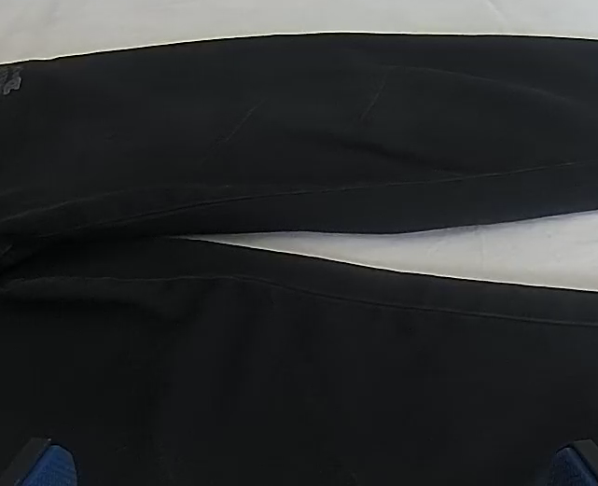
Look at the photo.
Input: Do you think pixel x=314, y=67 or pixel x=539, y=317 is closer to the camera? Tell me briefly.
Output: In the depth comparison of pixel x=314, y=67 and pixel x=539, y=317, the closer one is pixel x=539, y=317.
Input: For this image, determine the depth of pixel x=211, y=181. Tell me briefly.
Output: Pixel x=211, y=181 appears at a camera distance of 34.8 centimetres.
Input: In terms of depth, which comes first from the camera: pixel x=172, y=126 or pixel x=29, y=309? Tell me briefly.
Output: Comparing pixel x=172, y=126 with pixel x=29, y=309, the nearer to the camera is pixel x=29, y=309.
